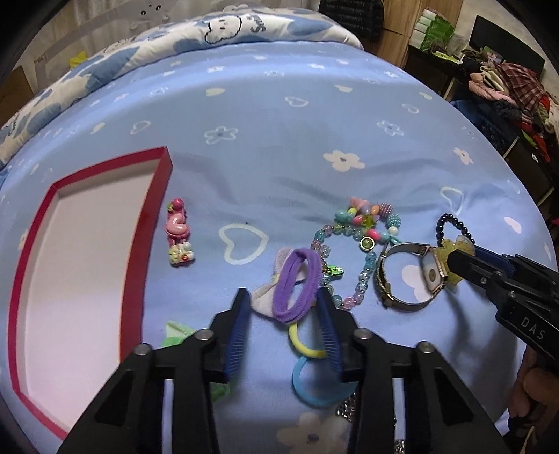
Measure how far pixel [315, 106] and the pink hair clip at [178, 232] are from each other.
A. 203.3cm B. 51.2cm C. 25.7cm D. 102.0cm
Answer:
C
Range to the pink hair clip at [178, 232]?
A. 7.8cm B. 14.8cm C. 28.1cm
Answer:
B
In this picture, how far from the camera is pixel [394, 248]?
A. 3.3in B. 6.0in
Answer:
B
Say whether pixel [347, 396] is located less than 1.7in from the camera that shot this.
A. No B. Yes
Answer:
A
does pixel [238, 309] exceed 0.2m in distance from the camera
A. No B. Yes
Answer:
A
